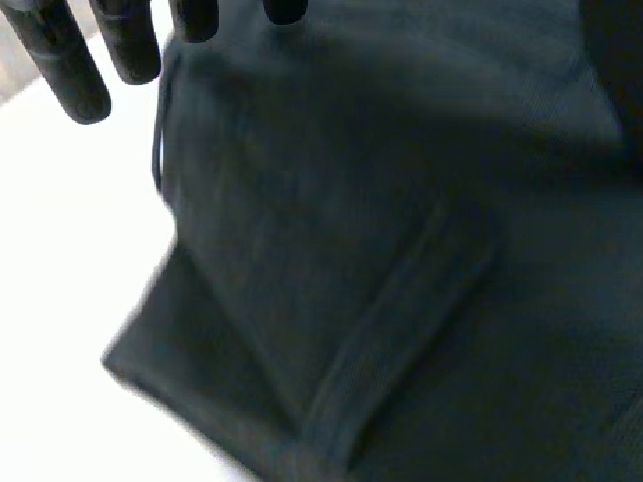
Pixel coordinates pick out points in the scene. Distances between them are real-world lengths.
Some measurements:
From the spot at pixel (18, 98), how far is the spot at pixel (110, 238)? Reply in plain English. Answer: Straight-line distance, the spot at pixel (18, 98) to the spot at pixel (110, 238): 14.4 in.
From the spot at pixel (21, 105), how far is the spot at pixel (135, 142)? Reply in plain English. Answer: Straight-line distance, the spot at pixel (21, 105) to the spot at pixel (135, 142): 10.5 in.
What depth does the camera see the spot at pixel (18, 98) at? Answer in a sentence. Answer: The camera sees the spot at pixel (18, 98) at a depth of 21.4 in.
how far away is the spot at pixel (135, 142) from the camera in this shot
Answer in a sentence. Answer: The spot at pixel (135, 142) is at a depth of 13.0 in.
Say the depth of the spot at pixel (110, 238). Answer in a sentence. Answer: In camera coordinates, the spot at pixel (110, 238) has a depth of 10.8 in.
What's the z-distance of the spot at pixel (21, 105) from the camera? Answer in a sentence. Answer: Relative to the camera, the spot at pixel (21, 105) sits at a depth of 20.3 in.
